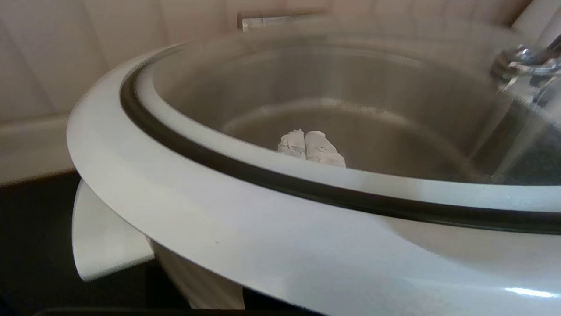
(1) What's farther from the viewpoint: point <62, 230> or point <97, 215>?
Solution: point <62, 230>
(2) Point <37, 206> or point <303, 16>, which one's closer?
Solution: point <37, 206>
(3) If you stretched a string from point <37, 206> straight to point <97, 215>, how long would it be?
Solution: approx. 16.1 cm
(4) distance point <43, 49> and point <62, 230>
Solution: approx. 18.8 cm
